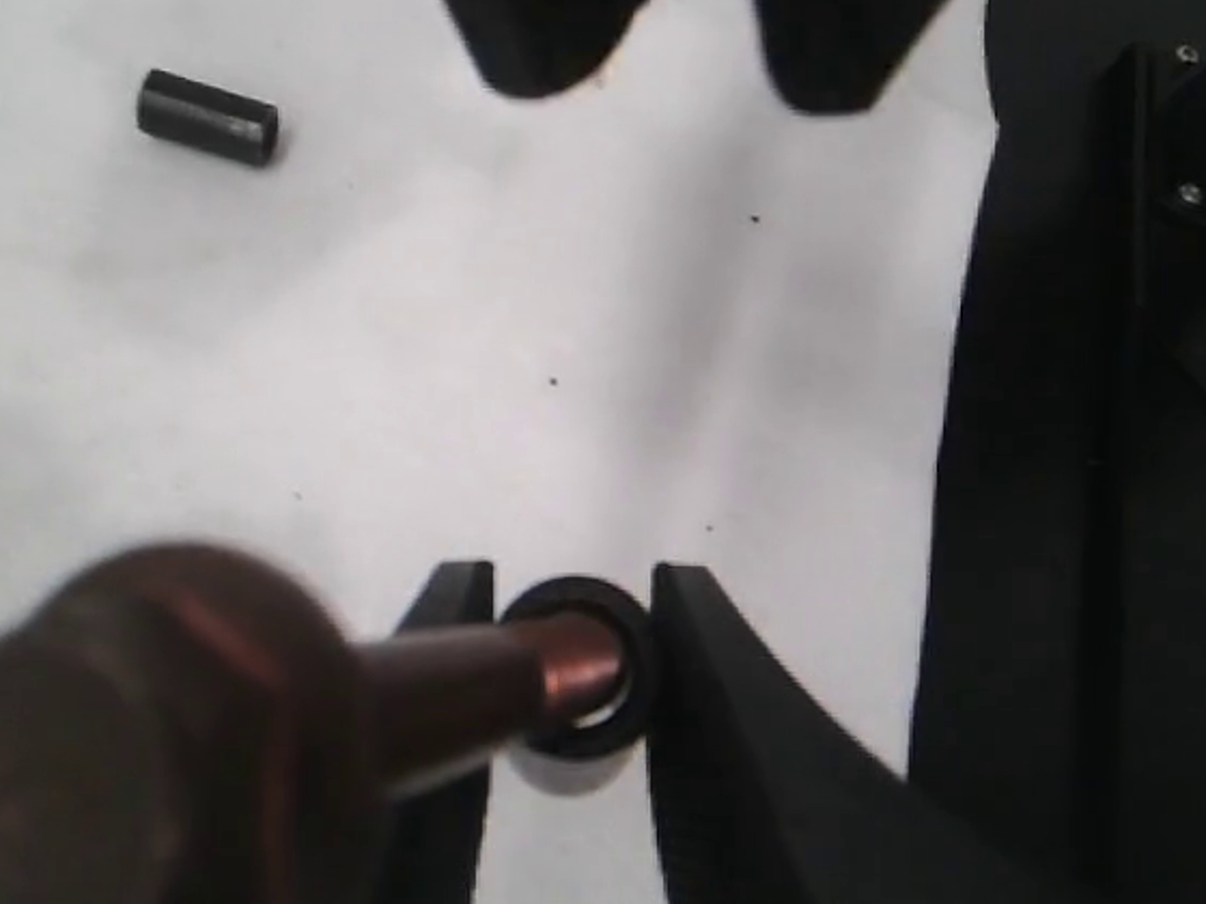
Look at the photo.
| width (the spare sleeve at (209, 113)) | 1.6 cm. |
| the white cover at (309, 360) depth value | 26.7 cm. |
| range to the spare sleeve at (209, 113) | 27.6 cm. |
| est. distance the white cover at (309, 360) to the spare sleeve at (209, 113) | 7.0 cm. |
